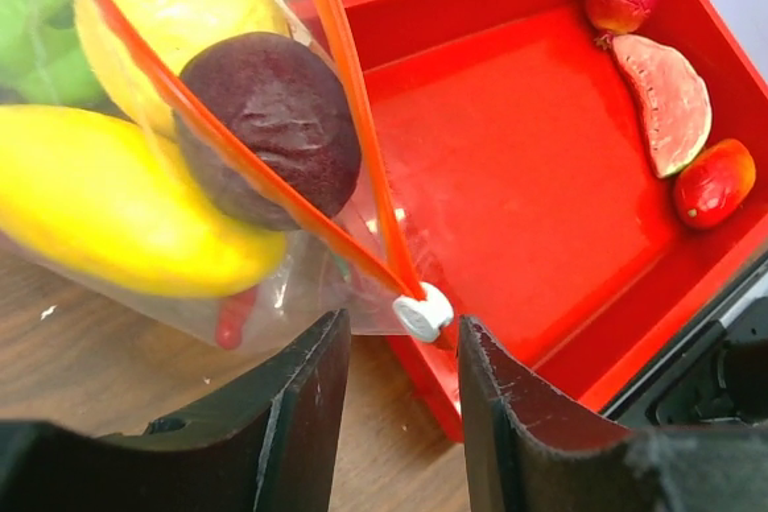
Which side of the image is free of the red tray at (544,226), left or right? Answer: left
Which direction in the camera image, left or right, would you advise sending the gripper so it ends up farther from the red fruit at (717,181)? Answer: left
